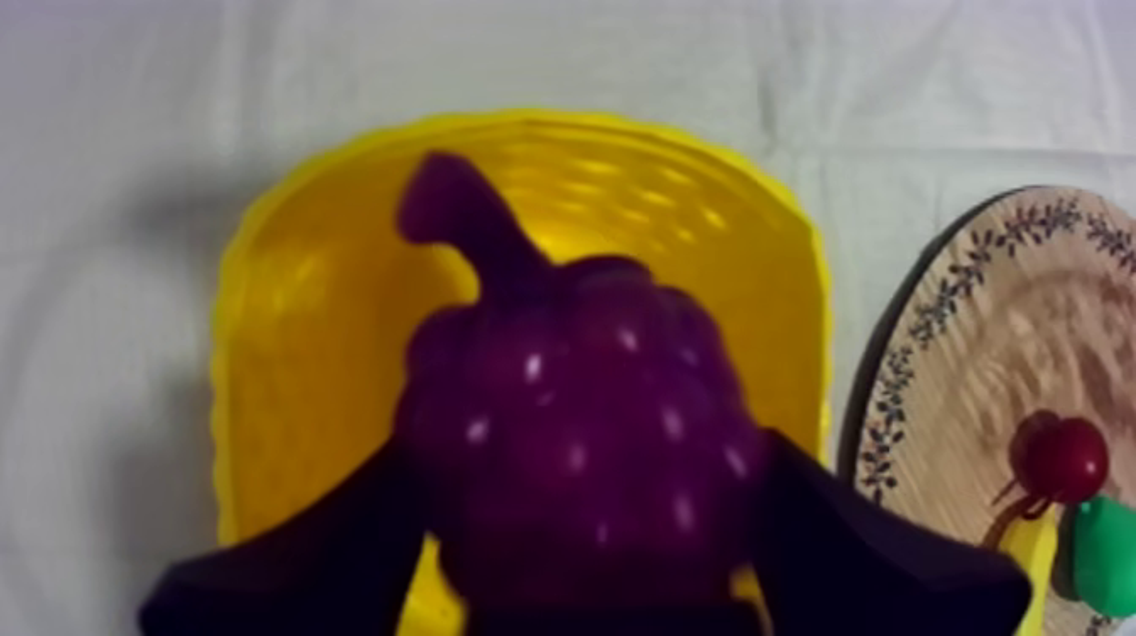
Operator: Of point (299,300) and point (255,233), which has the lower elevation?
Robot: point (299,300)
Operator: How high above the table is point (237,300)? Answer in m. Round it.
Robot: 0.11 meters
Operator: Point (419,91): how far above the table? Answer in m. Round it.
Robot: 0.00 meters
